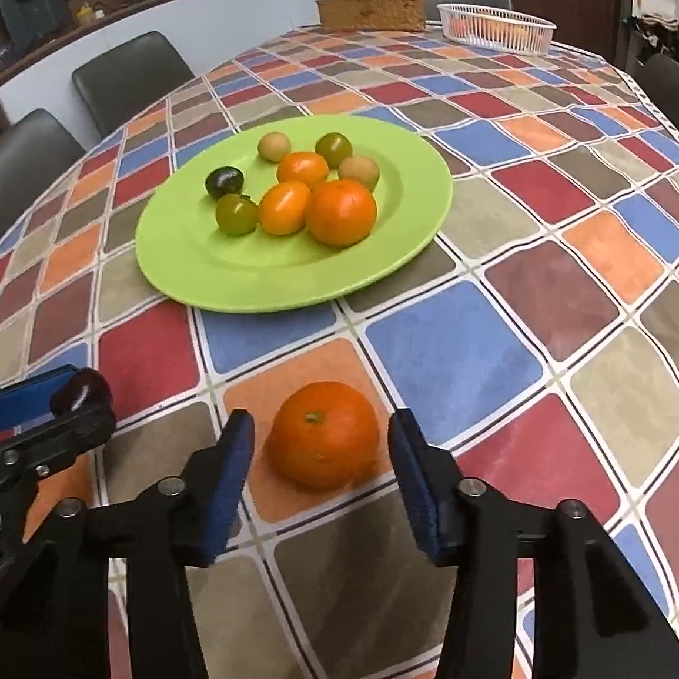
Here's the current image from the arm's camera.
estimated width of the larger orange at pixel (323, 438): 41 millimeters.
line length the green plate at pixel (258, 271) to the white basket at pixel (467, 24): 728 millimeters.
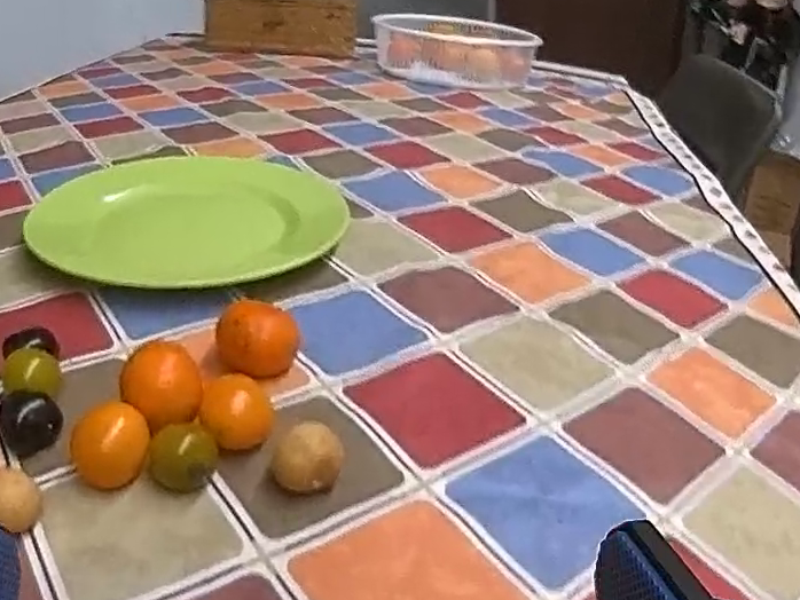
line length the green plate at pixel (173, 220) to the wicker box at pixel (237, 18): 747 millimeters.
